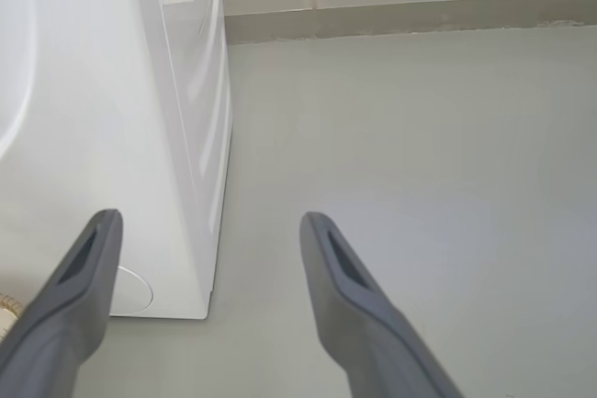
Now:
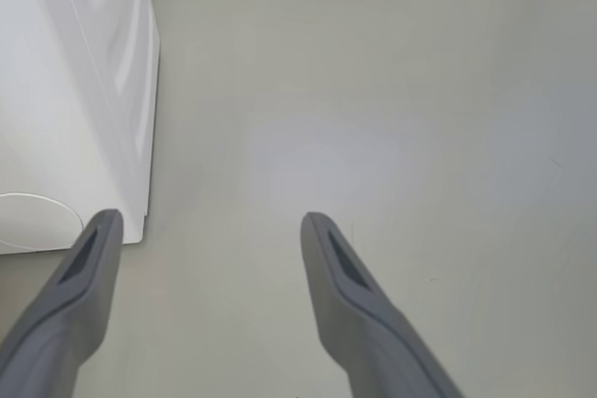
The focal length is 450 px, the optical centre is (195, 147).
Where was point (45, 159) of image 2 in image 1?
[132, 231]
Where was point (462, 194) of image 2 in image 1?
[545, 306]
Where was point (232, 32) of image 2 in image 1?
[304, 114]
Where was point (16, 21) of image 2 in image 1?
[135, 110]
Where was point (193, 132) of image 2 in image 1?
[262, 211]
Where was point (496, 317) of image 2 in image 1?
out of view
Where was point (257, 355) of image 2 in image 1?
out of view
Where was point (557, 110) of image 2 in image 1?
out of view
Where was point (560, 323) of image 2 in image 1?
out of view
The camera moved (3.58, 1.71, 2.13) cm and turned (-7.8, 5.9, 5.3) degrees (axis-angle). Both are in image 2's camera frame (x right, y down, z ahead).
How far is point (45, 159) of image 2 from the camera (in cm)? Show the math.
In image 1: (132, 231)
Lens distortion: small
Corrected for the turn = (132, 231) rotated by (7.8, -5.9, -5.3) degrees = (91, 177)
Disparity in x = 91 - 45 = 46 px
Pixels from centre = 91 - 195 = -104 px
Depth = (focal length * move right - pixels from centre * move ahead) / disparity = (450 * 3.58 - (-104) * 2.13) / 46 = (1611 - (-221.52)) / 46 = 1832.52 / 46 = 39.8 cm
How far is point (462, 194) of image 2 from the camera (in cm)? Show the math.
In image 1: (545, 306)
Lens distortion: too large to triangulate
Estimated depth ~ 50.0 cm
